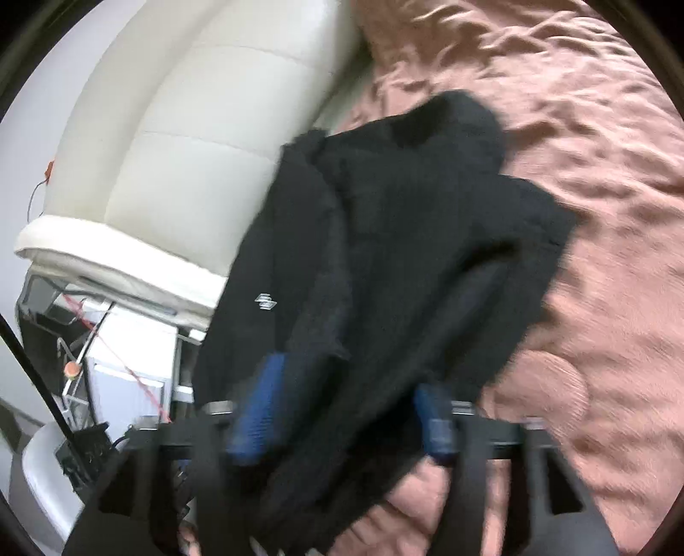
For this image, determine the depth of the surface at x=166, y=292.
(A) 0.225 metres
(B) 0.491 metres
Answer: (B)
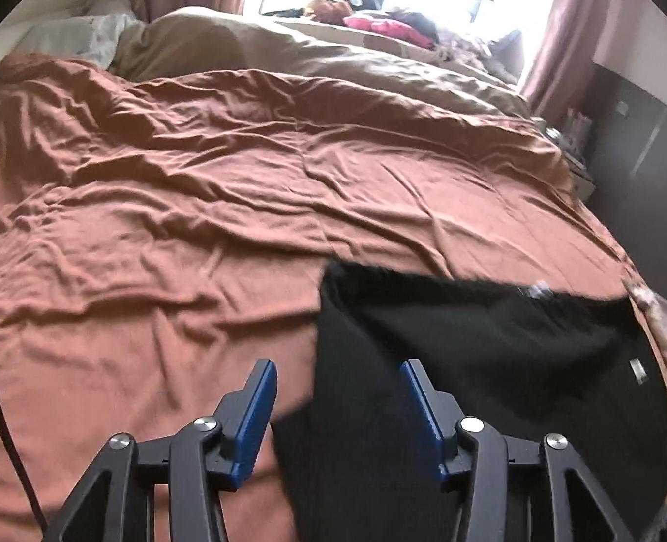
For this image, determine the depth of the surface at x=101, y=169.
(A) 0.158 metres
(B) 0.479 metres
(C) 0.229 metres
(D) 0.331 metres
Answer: (D)
